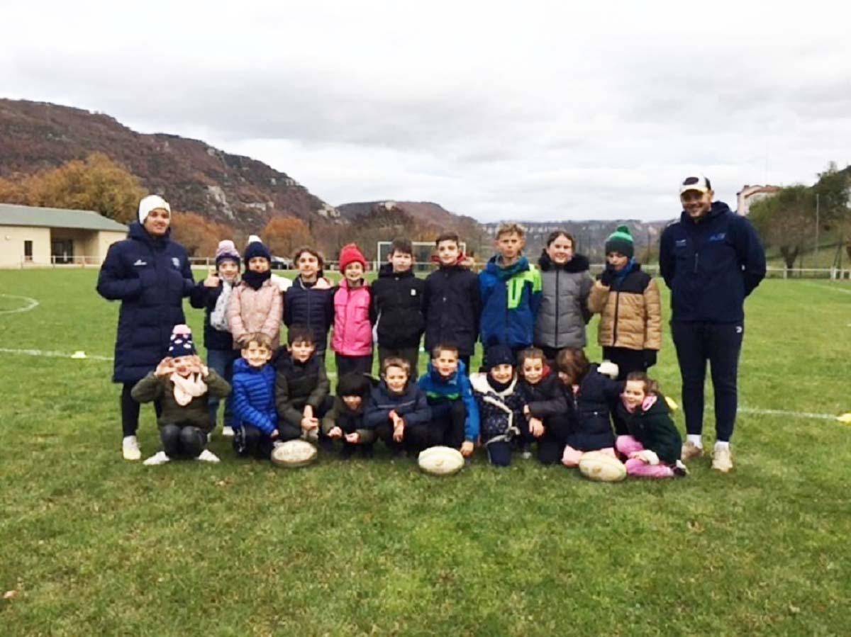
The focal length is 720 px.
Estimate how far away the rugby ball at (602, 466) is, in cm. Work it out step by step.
Edge pixels: (578, 464), (626, 469)
Real span ≈ 33.1 cm
Span in the image = √((626 − 578)² + (469 − 464)²) = 48 px
Distance = focal length × real span ÷ span in the image = 720 × 33.1 ÷ 48 = 496.5 cm
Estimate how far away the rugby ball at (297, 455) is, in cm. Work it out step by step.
Edge pixels: (270, 454), (317, 454)
Real span ≈ 34.0 cm
Span in the image = 317 − 270 = 47 px
Distance = focal length × real span ÷ span in the image = 720 × 34.0 ÷ 47 = 520.9 cm
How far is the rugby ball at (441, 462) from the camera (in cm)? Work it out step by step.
Edge pixels: (417, 461), (464, 459)
Real span ≈ 33.6 cm
Span in the image = √((464 − 417)² + (461 − 459)²) = 47 px
Distance = focal length × real span ÷ span in the image = 720 × 33.6 ÷ 47 = 514.7 cm
